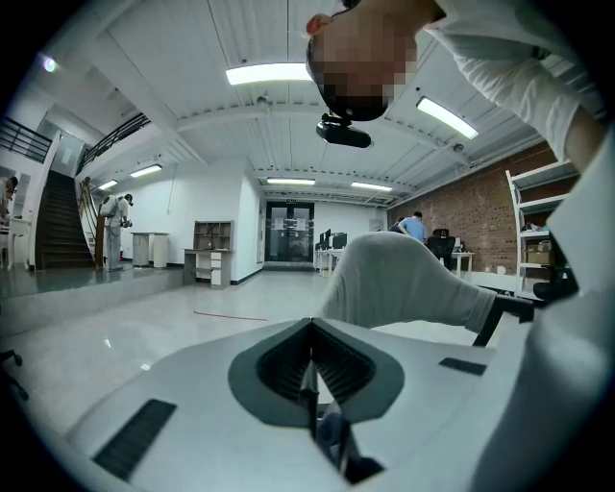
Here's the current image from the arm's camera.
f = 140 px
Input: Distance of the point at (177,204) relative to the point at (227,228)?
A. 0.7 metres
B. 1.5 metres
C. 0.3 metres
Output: B.
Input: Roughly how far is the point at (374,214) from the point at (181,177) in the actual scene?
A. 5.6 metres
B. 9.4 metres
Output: A.
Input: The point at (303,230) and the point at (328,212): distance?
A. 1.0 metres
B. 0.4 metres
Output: A.
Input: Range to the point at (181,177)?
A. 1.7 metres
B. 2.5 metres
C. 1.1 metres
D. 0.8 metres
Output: B.
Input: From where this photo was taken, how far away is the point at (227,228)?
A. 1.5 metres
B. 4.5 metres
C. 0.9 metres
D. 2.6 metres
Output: D.
